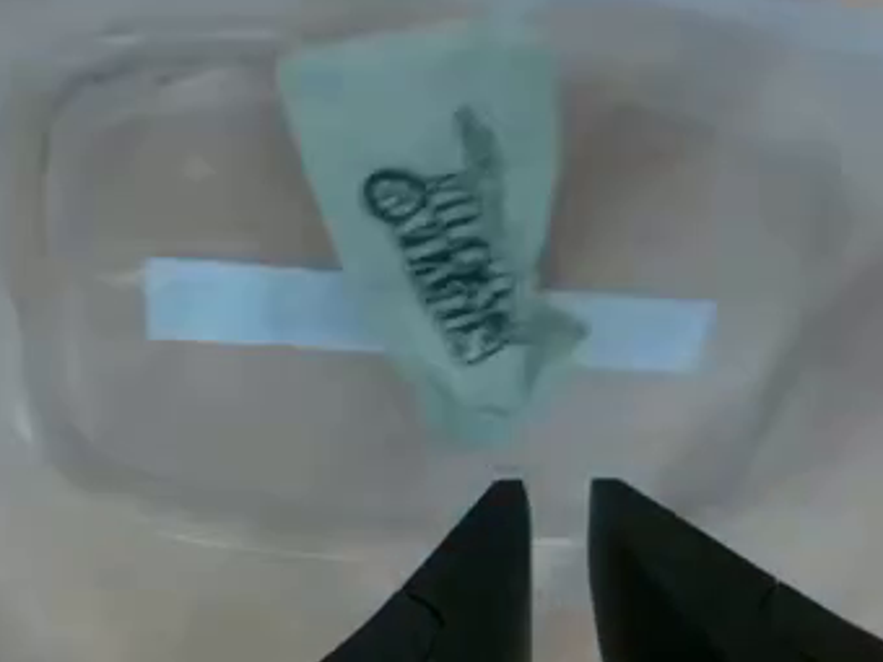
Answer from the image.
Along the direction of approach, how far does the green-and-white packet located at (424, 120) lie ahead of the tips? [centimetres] 0.6 cm
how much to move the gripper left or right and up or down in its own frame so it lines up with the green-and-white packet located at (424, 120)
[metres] 0.016 m left and 0.048 m up
